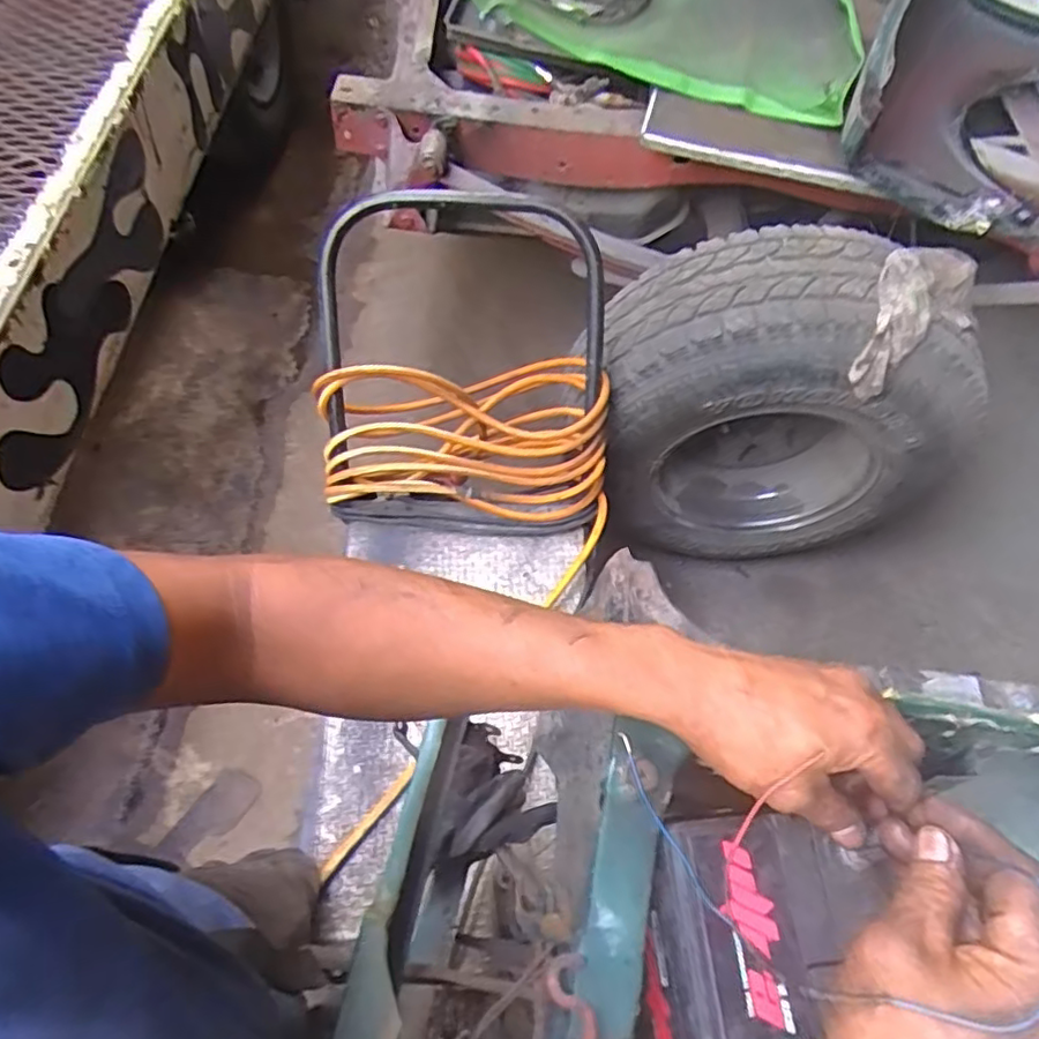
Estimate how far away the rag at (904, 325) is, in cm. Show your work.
Edges: (915, 247), (866, 402)
True size ≈ 24.4 cm
Apparent size = sqrt((915 - 866)^2 + (402 - 247)^2) = 163 px
Focal length ≈ 690 px
Depth = focal length * true size / apparent size = 690 * 24.4 / 163 = 103.3 cm
